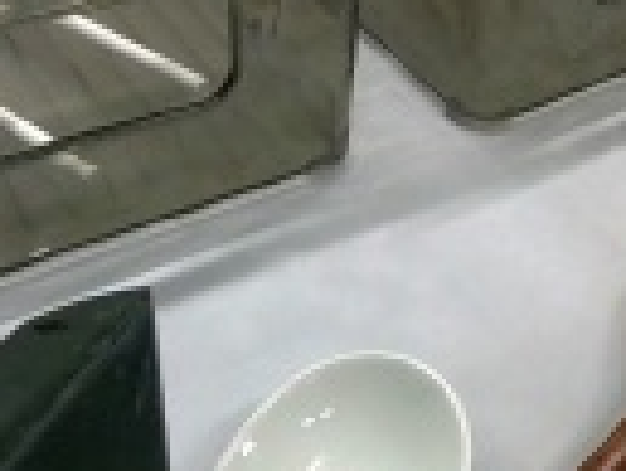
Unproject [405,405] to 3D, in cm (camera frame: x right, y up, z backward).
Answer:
(1.7, -3.1, -19.1)

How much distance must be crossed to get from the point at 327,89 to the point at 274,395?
0.08 meters

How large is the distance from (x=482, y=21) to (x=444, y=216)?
0.05m

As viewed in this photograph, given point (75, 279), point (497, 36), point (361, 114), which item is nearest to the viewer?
point (75, 279)

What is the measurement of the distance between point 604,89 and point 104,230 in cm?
14.7

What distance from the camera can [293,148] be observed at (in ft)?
0.84

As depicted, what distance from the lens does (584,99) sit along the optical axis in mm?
294

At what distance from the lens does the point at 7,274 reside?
0.779ft

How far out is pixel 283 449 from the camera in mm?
190

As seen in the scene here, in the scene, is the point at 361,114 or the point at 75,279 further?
the point at 361,114

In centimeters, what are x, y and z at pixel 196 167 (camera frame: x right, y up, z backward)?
(-2.5, 1.5, -24.4)

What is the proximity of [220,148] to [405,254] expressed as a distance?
0.05 meters

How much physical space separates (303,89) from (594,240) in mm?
79

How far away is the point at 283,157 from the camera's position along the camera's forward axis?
0.26 metres

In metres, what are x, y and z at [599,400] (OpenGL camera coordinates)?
(0.061, -0.035, -0.216)

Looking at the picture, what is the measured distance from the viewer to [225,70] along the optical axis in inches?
9.12

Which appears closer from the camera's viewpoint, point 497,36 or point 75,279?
point 75,279

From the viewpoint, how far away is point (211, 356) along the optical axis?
223mm

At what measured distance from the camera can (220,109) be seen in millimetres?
236

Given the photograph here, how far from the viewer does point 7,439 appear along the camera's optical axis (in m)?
0.07

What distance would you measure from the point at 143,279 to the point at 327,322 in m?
0.04

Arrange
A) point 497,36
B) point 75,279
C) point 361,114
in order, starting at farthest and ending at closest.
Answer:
point 361,114 → point 497,36 → point 75,279
